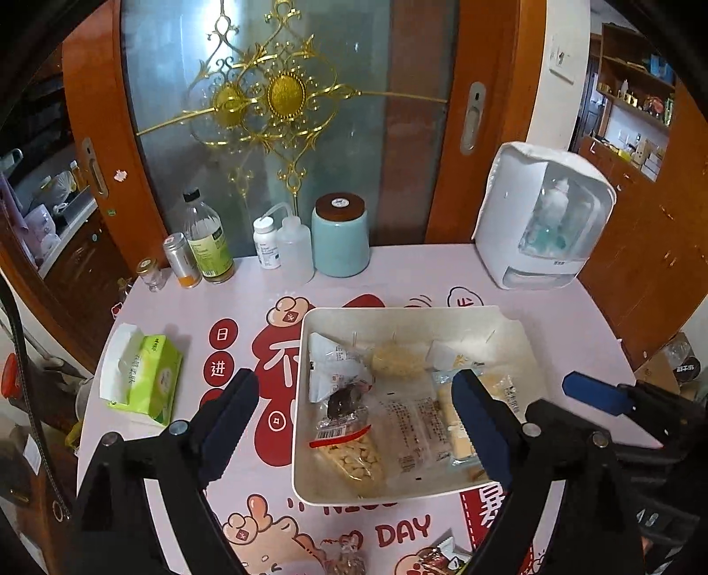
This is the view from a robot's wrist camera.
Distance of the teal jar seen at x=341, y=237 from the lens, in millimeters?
454 mm
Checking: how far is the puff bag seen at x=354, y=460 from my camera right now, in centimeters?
28.2 cm
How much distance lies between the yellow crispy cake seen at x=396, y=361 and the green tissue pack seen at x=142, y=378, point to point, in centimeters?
36.6 cm
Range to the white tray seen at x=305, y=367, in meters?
0.323 m
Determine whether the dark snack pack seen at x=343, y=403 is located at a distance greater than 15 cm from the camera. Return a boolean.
true
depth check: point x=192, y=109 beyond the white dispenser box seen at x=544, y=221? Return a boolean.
false
